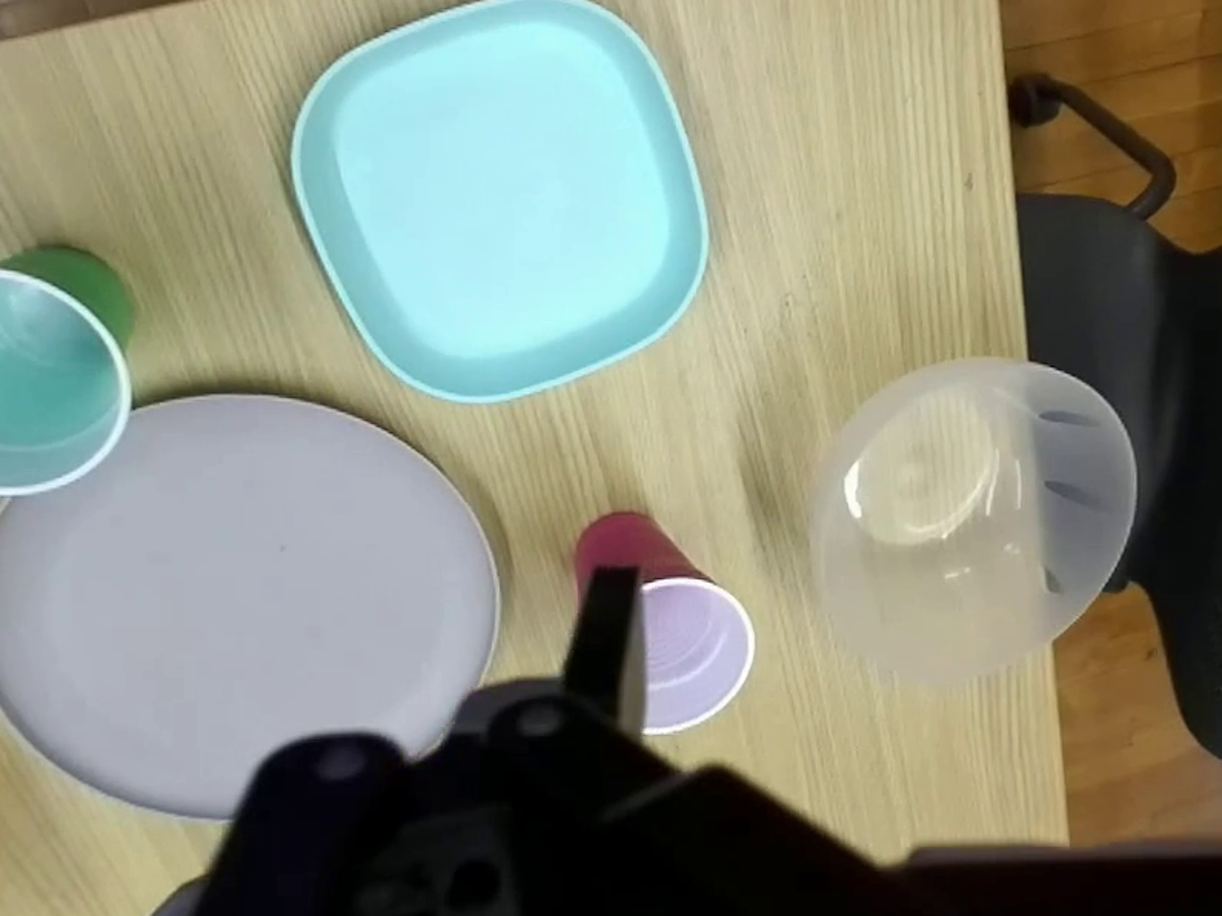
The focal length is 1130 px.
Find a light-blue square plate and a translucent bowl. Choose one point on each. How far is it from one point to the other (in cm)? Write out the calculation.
Light-blue square plate: pixel (501, 200), depth: about 57.8 cm
Translucent bowl: pixel (972, 535), depth: about 74.5 cm
Difference in the image plane: about 32.9 cm
Depth difference = 74.5 - 57.8 = 16.7 cm
Straight-line distance = sqrt(difference in the image plane^2 + depth difference^2) = sqrt(32.9^2 + 16.7^2) = 36.9 cm
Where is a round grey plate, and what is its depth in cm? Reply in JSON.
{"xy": [234, 598], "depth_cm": 62.1}
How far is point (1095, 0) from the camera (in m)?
1.499
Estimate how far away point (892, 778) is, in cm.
82.0
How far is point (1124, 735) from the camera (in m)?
2.027
